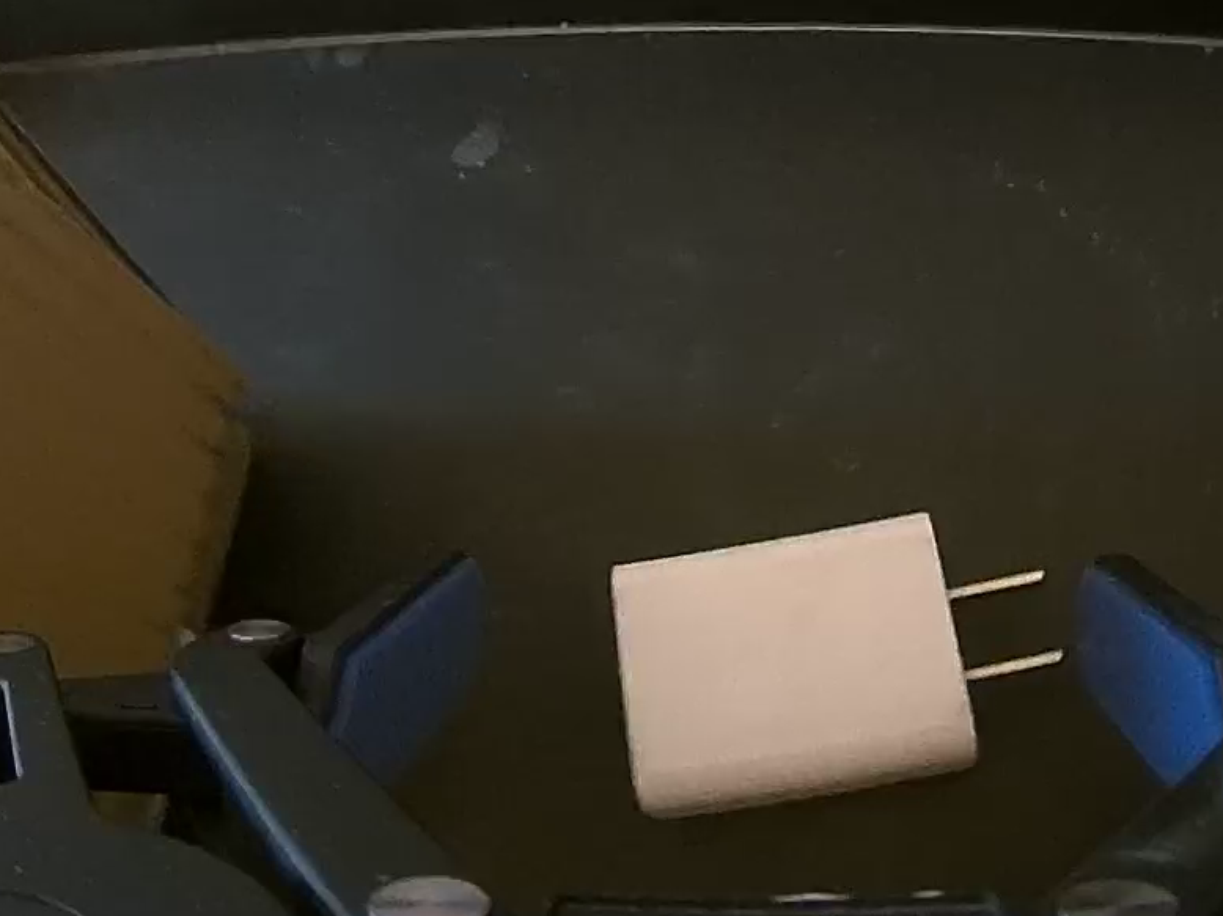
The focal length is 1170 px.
<question>For my depth test, please say which of the white block and the black tray at pixel (582, 234) is the farther object.</question>
<answer>The black tray</answer>
<question>How wide is the white block from the gripper's point of view? In millimeters, please. No need to be exact.</question>
<answer>43 millimeters</answer>
